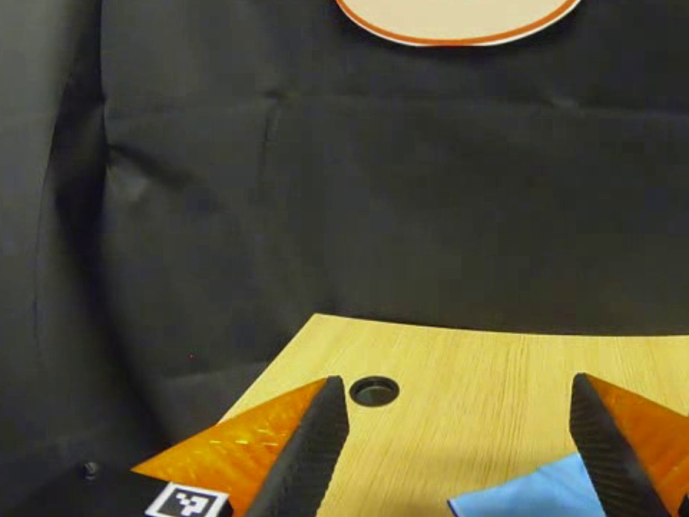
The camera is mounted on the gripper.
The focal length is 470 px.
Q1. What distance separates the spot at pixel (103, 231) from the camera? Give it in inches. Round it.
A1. 22in.

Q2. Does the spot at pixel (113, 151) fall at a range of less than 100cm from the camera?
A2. Yes.

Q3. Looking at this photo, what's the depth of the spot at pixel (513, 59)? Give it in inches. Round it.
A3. 15in.

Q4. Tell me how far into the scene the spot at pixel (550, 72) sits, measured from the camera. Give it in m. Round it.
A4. 0.37m.

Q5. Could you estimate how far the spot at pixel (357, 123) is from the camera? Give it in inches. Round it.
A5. 20in.

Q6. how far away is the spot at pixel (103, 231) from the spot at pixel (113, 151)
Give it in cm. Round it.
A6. 12cm.

